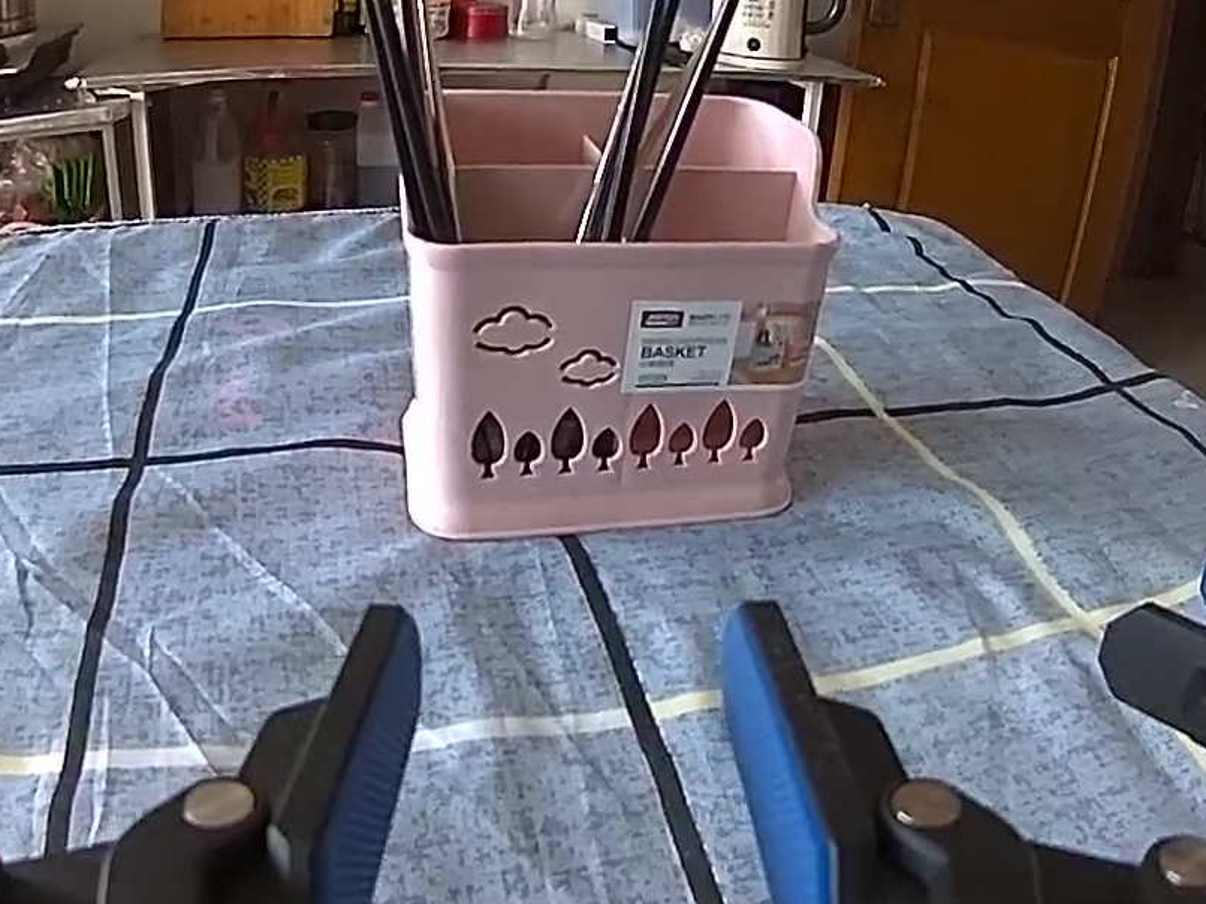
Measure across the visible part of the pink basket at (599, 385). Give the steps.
True span: about 13.8 cm
Edge pixels: (412, 313), (816, 320)
Apparent span = sqrt((816 - 412)^2 + (320 - 313)^2) = 404 px
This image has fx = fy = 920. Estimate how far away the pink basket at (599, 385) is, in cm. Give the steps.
Distance = focal length * true span / apparent span = 920 * 13.8 / 404 = 31.4 cm
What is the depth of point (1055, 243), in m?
1.740
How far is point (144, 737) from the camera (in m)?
0.227
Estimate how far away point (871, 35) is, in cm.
142.4
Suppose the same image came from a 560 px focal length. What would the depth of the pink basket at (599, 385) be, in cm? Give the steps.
Distance = focal length * true span / apparent span = 560 * 13.8 / 404 = 19.1 cm
